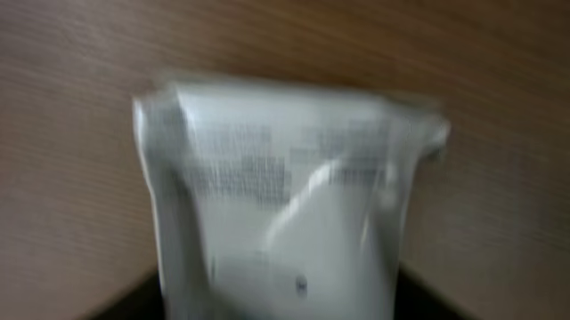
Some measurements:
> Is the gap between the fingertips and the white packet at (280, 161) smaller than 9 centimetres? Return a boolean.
True
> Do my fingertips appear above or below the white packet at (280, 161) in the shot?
Below
